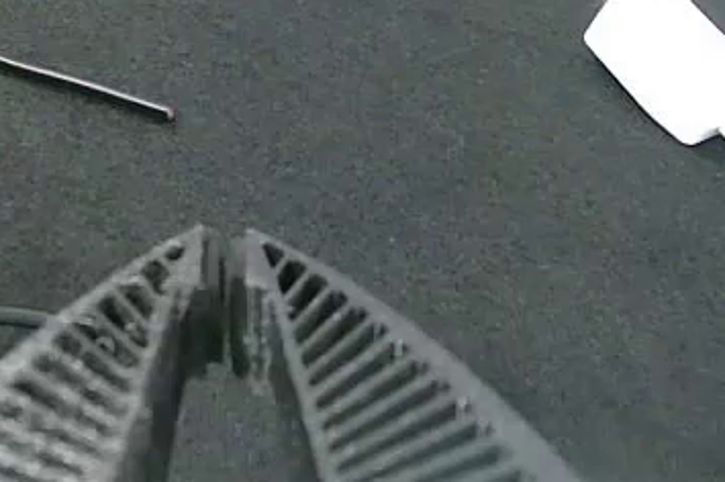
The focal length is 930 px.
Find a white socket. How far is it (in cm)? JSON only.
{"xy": [677, 64], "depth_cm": 27.2}
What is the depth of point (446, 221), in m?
0.239
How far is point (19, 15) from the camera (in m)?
0.280
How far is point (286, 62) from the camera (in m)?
0.275
